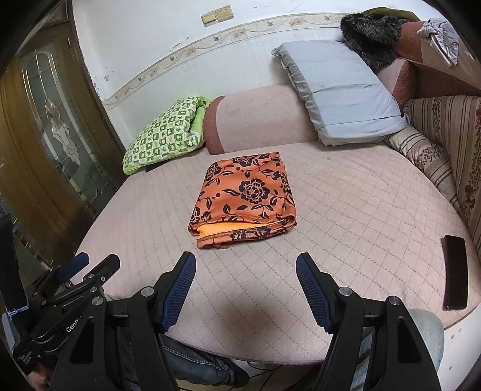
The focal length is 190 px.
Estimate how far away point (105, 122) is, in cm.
108.9
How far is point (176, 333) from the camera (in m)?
0.300
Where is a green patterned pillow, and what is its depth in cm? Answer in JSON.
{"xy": [174, 133], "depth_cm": 80.5}
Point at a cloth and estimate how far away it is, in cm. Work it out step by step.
Location: (244, 200)
Endpoints: (194, 206), (291, 192)
Size in pixels = sqrt((291 - 194)^2 + (206 - 192)^2) = 98 px
True size: about 24.8 cm
Distance from the camera = focal length * true size / size in pixels = 190 * 24.8 / 98 = 48.1 cm
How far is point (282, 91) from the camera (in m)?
0.704
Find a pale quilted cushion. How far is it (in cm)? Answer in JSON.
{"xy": [373, 220], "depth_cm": 34.2}
